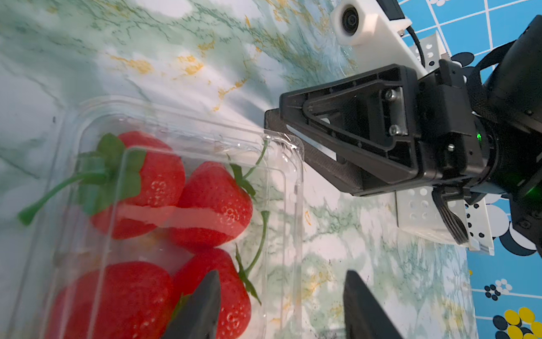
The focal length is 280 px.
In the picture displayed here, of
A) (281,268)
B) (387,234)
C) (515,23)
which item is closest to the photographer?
(281,268)

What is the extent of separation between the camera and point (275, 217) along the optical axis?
21.6cm

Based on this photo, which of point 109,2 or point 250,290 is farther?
point 250,290

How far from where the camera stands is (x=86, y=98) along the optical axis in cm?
13.0

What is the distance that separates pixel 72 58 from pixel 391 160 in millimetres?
168

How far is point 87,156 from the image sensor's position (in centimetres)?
12.8

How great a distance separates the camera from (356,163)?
163 mm

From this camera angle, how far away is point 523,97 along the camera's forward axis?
174mm

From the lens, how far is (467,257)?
775mm

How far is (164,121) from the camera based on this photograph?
15.7cm

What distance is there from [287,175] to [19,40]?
0.578 ft

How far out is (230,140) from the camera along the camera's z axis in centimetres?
19.1

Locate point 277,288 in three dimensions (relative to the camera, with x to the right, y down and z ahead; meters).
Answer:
(0.005, 0.077, 0.211)

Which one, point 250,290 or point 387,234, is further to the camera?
point 387,234

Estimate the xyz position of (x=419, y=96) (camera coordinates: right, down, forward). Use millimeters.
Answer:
(90, -42, 166)

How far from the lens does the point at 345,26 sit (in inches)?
8.20

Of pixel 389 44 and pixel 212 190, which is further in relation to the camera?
pixel 389 44

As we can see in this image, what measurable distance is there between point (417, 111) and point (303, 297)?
153 millimetres

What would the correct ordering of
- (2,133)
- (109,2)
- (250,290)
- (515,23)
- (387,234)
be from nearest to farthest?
1. (2,133)
2. (109,2)
3. (250,290)
4. (387,234)
5. (515,23)

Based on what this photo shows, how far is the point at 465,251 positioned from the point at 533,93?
67.2cm

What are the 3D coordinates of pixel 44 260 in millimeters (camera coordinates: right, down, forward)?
(-87, 32, 116)

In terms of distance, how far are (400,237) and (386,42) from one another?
11.14 inches

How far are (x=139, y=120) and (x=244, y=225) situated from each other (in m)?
0.076
